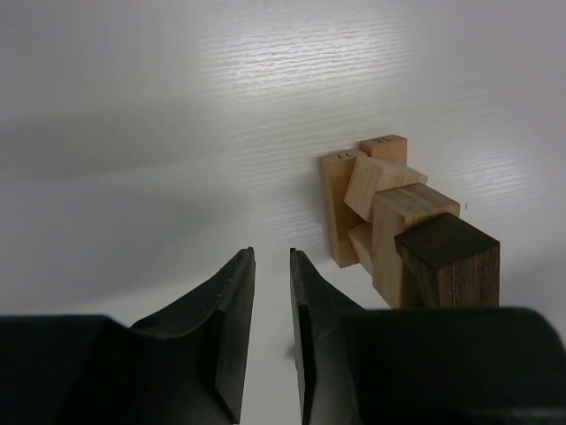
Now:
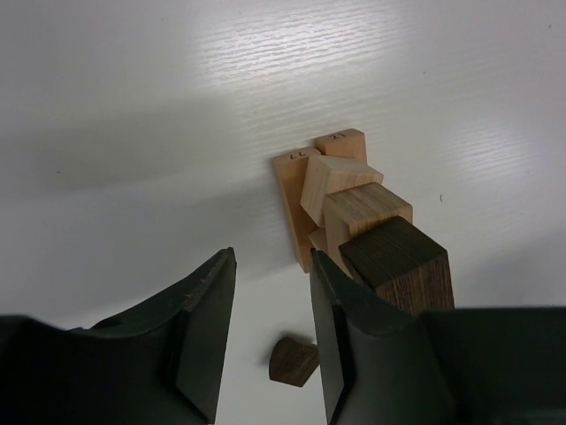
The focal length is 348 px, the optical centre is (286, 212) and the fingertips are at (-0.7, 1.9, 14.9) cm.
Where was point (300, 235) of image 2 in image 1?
[339, 231]
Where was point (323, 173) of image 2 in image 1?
[373, 172]
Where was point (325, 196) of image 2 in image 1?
[375, 192]
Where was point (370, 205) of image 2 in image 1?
[421, 202]
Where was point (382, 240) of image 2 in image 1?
[436, 231]
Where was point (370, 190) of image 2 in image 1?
[417, 189]
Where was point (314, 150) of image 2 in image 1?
[360, 152]
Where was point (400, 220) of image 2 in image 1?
[450, 215]
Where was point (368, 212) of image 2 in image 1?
[420, 208]
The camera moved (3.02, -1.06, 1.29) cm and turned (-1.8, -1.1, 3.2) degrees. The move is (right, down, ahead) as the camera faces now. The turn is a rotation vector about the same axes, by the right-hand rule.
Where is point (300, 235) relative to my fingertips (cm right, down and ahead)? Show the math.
Match in image 1: (339, 231)
Lens distortion: small
Without the rotation = (339, 231) rotated by (1.8, 1.1, -3.2) degrees = (346, 217)
Parallax in x = 346 - 300 = 46 px
Pixels from centre = 346 - 286 = 60 px
Depth = (focal length * move right - pixels from centre * move ahead) / parallax = (348 * 3.02 - 60 * 1.29) / 46 = (1050.96 - 77.4) / 46 = 973.56 / 46 = 21.2 cm
Right of the camera = (x - centre x) * depth / focal length = (300 - 286) * 21.2 / 348 = 0.9 cm
Down from the camera = (y - centre y) * depth / focal length = (235 - 212) * 21.2 / 348 = 1.4 cm
From the fingertips = (right, down, depth) - fingertips = (0.9, 1.4, 21.2) - (-0.7, 1.9, 14.9) = (1.6, -0.5, 6.3) cm
If I closed now, would that point be between the fingertips? no
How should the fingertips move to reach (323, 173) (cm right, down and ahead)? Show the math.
Match in image 1: (373, 172)
Lens distortion: small
Without the rotation = (373, 172) rotated by (1.8, 1.1, -3.2) degrees = (378, 156)
Parallax in x = 378 - 323 = 55 px
Pixels from centre = 378 - 286 = 92 px
Depth = (focal length * move right - pixels from centre * move ahead) / parallax = (348 * 3.02 - 92 * 1.29) / 55 = (1050.96 - 118.68) / 55 = 932.28 / 55 = 17.0 cm
Right of the camera = (x - centre x) * depth / focal length = (323 - 286) * 17.0 / 348 = 1.8 cm
Down from the camera = (y - centre y) * depth / focal length = (173 - 212) * 17.0 / 348 = -1.9 cm
From the fingertips = (right, down, depth) - fingertips = (1.8, -1.9, 17.0) - (-0.7, 1.9, 14.9) = (2.5, -3.8, 2.1) cm
If I closed now, would that point be between the fingertips? no
